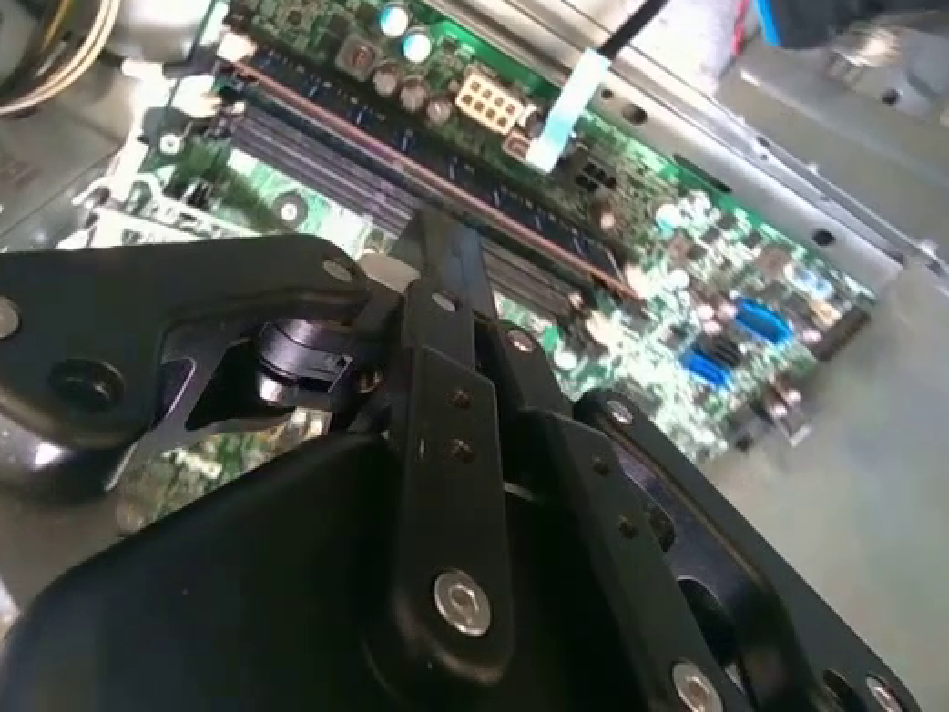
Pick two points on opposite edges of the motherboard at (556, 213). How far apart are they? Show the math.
True size ~ 23.6 cm
Endpoints: (215, 75), (853, 333)
Apparent size = sqrt((853 - 215)**2 + (333 - 75)**2) = 688 px
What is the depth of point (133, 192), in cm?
22.8
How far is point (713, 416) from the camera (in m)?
0.280
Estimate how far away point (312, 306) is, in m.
0.106
